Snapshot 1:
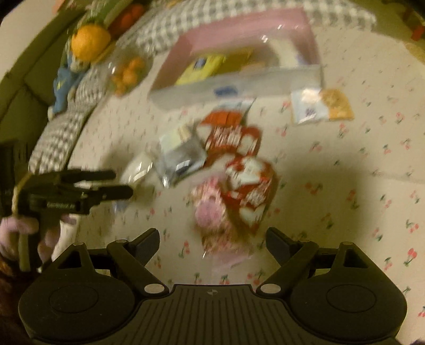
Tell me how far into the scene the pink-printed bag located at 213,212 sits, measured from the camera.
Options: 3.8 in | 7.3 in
7.3 in

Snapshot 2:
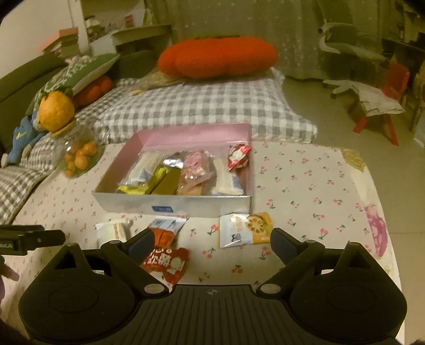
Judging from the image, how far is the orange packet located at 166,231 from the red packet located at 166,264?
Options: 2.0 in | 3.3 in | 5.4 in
2.0 in

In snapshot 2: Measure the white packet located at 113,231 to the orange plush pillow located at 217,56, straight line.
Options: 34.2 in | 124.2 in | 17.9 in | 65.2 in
17.9 in

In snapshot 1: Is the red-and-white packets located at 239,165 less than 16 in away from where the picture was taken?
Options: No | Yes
Yes

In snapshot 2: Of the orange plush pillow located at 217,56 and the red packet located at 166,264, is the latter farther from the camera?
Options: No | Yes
No

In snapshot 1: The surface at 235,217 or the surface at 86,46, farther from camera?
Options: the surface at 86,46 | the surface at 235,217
the surface at 86,46

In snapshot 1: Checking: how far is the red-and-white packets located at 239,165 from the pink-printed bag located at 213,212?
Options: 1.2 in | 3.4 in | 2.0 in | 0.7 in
2.0 in

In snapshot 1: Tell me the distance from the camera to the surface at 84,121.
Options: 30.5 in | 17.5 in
17.5 in

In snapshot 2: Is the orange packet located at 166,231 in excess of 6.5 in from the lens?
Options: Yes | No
Yes

